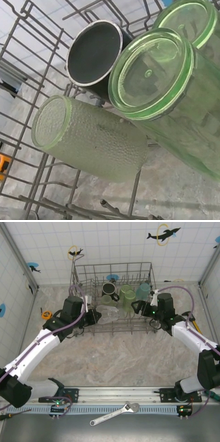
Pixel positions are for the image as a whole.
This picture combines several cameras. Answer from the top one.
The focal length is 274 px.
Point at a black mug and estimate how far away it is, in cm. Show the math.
Location: (93, 53)
Opposite edges: (84, 87), (108, 20)
Size in the image = sqrt((108 - 84)**2 + (87 - 20)**2) = 71 px
Physical size ~ 7.8 cm
Depth = focal length * physical size / size in the image = 274 * 7.8 / 71 = 30.1 cm
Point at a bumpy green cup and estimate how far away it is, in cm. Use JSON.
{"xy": [89, 139], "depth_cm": 26.5}
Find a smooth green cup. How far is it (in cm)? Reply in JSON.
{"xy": [187, 101], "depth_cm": 15.7}
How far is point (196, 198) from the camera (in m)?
0.30
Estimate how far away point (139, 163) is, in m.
0.32
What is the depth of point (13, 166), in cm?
58.9
